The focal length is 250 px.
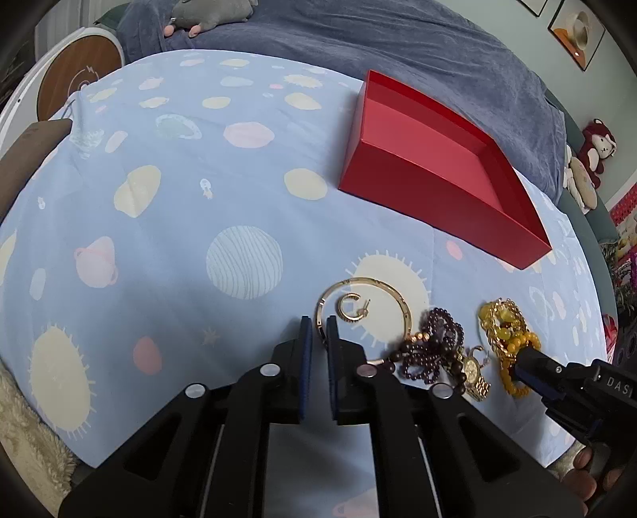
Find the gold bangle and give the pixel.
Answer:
(407, 314)

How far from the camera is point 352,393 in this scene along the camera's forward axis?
0.072m

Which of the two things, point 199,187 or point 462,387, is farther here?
point 199,187

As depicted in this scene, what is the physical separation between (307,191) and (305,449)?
166 millimetres

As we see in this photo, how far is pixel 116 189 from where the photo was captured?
0.132 meters

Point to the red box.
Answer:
[438, 167]

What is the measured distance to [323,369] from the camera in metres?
0.118

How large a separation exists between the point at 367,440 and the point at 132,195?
216 millimetres

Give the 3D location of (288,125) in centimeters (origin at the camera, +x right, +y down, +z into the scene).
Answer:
(-3.1, -13.3, 21.8)

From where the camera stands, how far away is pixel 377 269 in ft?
0.522

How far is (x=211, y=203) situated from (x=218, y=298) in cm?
6.7

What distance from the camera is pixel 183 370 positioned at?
98mm

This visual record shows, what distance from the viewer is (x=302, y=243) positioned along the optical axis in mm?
153

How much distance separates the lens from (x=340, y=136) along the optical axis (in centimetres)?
23.0

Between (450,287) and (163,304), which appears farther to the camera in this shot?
(450,287)

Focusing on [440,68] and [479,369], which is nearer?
[479,369]

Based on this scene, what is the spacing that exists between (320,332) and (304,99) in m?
0.272

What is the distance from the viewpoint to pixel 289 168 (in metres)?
0.185

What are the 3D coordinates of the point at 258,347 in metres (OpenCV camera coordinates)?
(-0.030, 0.045, 0.116)
